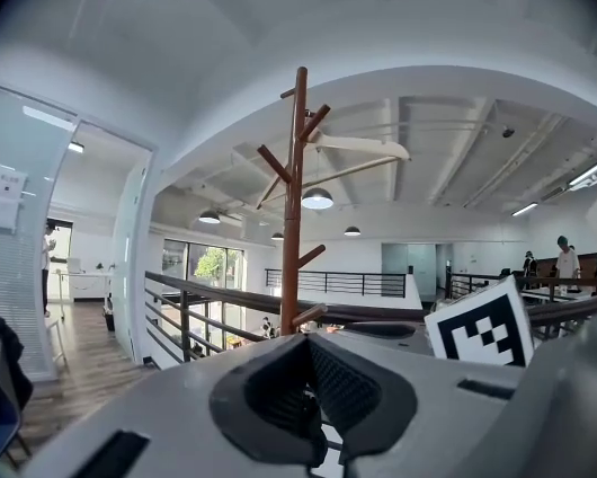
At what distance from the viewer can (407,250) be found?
524.0cm

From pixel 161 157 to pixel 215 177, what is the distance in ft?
7.735

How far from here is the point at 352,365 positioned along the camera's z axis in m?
0.063

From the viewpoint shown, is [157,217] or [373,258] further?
[373,258]

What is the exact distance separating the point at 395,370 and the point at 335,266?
5.874m

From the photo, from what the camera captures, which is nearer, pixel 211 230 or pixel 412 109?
pixel 412 109

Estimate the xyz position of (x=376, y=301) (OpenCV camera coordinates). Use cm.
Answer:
(251.9, 199.7, 493.8)

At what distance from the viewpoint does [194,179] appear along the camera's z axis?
3.815 m

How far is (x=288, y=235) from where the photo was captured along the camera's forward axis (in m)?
0.325

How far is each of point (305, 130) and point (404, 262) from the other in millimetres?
6116

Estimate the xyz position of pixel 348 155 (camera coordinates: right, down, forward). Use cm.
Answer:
(104.7, -179.3, 335.1)

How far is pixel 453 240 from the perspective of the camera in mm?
4403

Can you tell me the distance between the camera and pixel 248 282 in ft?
19.906

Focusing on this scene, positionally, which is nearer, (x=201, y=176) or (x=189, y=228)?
(x=201, y=176)

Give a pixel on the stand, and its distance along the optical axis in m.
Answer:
(294, 201), 0.335 m

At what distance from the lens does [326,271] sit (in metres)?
5.832

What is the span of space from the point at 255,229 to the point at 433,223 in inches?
230.20

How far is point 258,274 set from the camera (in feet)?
21.125
